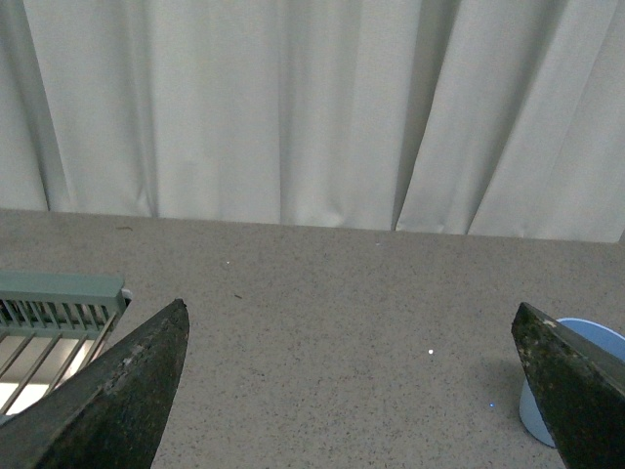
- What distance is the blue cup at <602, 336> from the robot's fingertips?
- About 363 millimeters
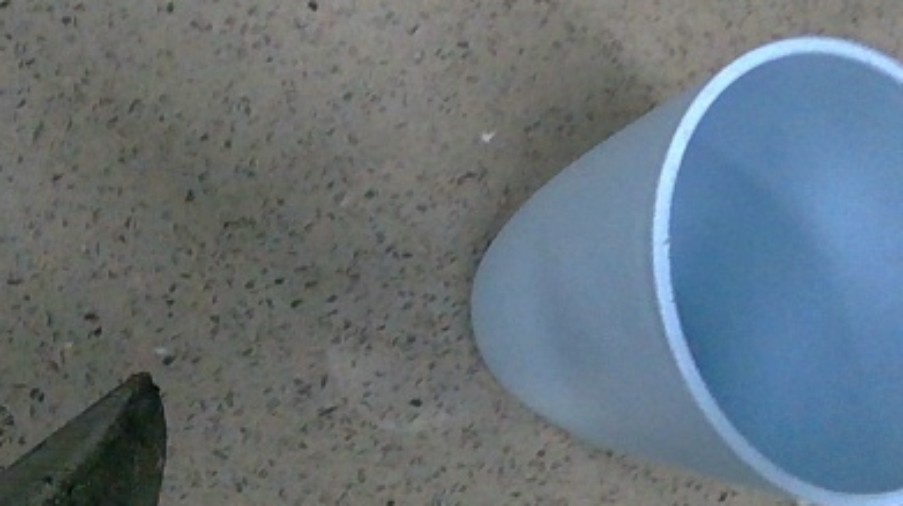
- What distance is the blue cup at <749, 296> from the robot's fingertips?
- About 132 millimeters
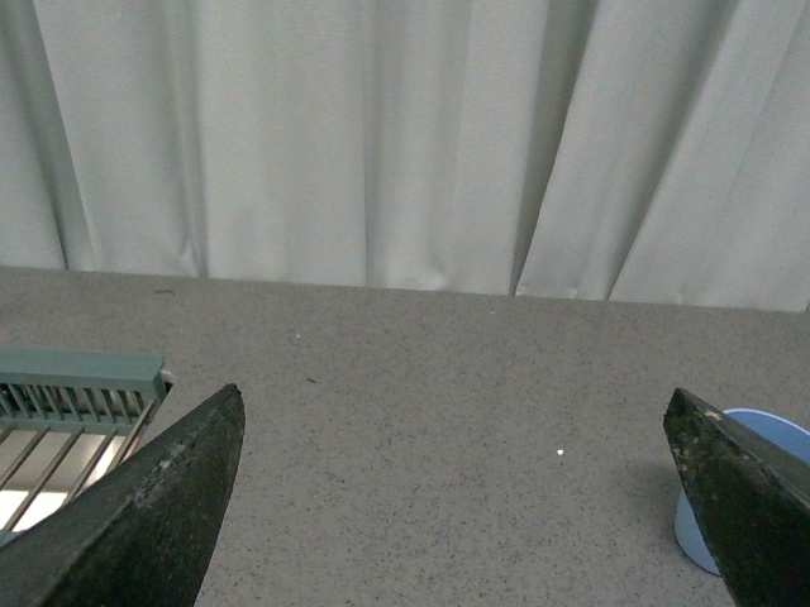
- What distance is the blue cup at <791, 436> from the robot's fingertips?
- About 366 millimeters
